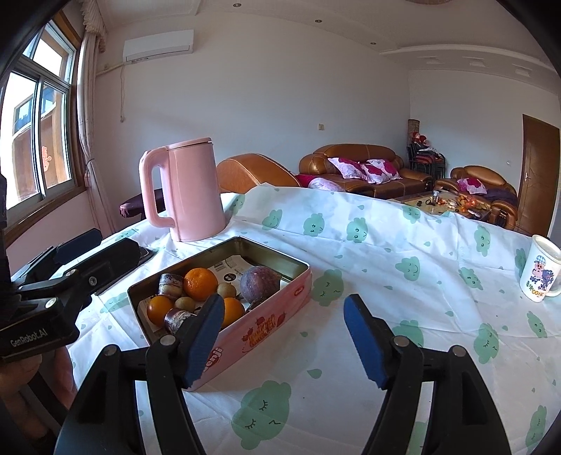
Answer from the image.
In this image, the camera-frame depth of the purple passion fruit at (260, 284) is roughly 23.7 cm.
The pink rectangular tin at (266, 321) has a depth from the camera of 20.9 cm.
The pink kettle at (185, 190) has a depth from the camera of 40.1 cm.
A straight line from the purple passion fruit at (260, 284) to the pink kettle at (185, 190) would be 28.3 cm long.
